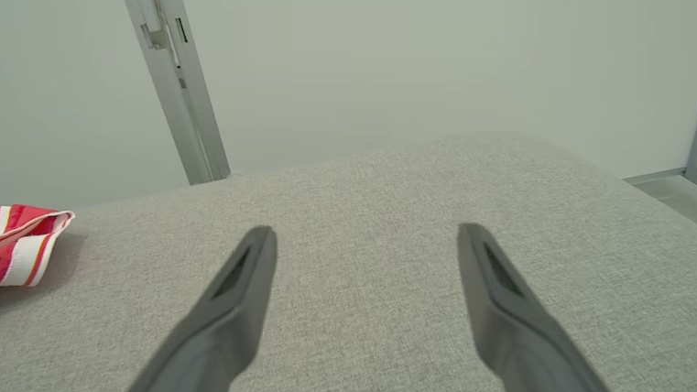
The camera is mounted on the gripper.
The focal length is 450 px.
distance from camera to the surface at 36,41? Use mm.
Approximately 645 mm
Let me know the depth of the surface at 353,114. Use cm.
Approximately 79.3 cm
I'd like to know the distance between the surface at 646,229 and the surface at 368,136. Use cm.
Approximately 53.3 cm
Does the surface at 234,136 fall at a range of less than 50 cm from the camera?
No
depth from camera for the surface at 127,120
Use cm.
Approximately 72.1 cm
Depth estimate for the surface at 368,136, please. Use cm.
Approximately 81.8 cm
